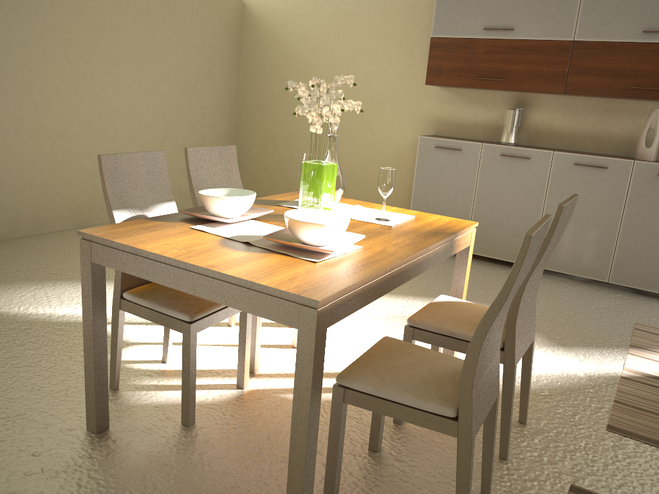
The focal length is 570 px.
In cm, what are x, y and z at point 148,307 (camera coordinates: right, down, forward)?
(-72, 24, 228)

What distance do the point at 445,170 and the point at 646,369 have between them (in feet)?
8.04

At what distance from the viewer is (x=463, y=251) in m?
2.68

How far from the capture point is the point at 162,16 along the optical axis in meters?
5.33

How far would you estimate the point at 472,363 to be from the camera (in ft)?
5.19

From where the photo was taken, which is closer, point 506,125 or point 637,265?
point 637,265

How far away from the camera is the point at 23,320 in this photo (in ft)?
10.2

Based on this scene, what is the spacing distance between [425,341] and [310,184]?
2.59 ft

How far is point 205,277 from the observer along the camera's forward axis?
5.63 feet

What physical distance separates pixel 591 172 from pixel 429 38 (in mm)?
1913

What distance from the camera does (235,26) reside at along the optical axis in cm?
619

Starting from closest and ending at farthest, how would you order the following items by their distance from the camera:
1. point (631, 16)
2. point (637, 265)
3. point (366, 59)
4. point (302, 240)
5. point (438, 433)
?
point (302, 240)
point (438, 433)
point (631, 16)
point (637, 265)
point (366, 59)

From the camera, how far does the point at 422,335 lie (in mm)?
2277

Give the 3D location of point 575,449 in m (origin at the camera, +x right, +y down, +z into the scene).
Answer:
(1.00, 0.83, 2.32)

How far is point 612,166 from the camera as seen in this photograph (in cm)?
435

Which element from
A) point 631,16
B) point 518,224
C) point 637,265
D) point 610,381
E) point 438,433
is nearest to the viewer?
point 438,433

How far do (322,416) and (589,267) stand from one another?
3066 mm

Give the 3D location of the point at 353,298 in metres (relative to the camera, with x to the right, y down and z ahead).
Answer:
(0.07, 0.15, 1.70)

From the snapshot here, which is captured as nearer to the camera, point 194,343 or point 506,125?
point 194,343

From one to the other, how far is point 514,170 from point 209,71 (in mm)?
3295

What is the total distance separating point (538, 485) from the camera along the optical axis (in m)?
2.09

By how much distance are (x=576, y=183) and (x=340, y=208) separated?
263 cm

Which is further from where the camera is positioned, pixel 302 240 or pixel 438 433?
pixel 438 433
